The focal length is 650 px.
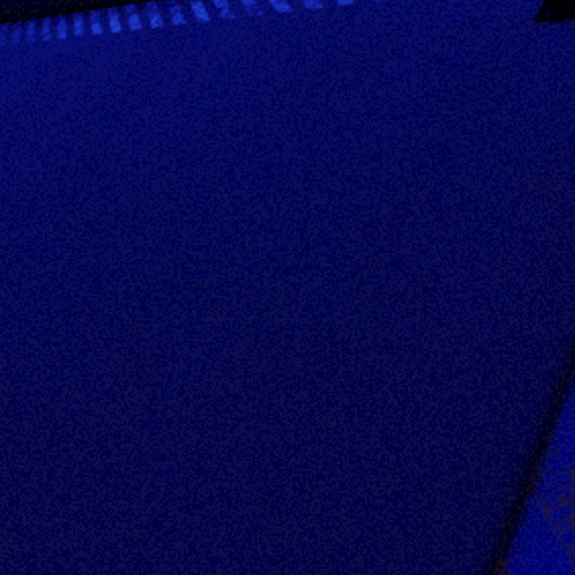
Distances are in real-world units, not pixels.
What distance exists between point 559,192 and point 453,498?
2.68 feet

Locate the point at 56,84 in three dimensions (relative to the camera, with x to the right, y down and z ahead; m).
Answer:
(-1.16, -0.99, 3.24)

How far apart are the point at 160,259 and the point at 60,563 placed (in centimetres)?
94

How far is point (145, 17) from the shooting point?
11.1ft

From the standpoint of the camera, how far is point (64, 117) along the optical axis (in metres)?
2.95

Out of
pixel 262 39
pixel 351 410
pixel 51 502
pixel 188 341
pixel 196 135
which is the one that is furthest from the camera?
pixel 262 39

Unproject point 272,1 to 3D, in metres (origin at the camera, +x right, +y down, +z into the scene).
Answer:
(-0.08, -1.22, 2.95)

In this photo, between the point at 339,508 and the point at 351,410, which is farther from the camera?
the point at 351,410

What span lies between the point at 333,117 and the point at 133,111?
98 centimetres

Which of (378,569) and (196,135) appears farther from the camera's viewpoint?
(196,135)

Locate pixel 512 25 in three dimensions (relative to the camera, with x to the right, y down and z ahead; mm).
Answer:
(686, -800, 2172)

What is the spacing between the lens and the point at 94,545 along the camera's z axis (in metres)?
1.38

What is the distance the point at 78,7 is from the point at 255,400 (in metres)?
3.19

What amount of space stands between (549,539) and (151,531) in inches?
31.0

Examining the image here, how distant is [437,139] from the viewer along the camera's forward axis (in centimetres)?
192

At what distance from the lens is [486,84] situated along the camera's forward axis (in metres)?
2.02

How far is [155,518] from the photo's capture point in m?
1.38

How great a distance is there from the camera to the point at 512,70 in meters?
2.02

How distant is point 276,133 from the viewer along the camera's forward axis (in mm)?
2240

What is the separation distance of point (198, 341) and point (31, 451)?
20.8 inches

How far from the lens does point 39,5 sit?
400 centimetres

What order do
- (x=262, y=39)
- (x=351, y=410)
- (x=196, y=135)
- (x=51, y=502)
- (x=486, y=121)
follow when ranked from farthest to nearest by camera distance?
(x=262, y=39) > (x=196, y=135) > (x=486, y=121) > (x=51, y=502) > (x=351, y=410)

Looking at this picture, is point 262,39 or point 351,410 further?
point 262,39
